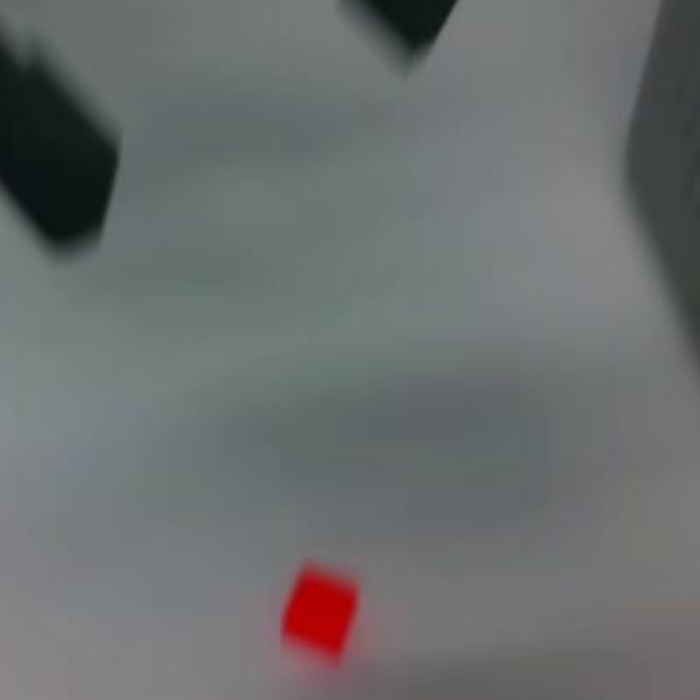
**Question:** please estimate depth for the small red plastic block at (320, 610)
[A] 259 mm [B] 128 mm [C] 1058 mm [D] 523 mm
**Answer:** A

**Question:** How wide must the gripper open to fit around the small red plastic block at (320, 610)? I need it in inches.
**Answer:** 0.6 in

